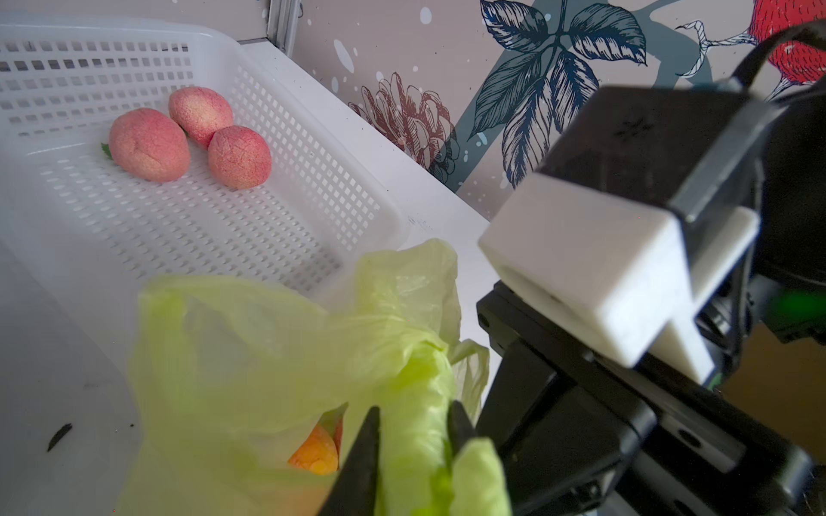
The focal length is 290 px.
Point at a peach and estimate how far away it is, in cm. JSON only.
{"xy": [147, 140], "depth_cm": 28.3}
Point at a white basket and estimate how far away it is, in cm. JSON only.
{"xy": [99, 230], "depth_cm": 27.4}
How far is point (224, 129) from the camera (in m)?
0.33
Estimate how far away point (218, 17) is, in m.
0.54
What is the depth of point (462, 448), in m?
0.07
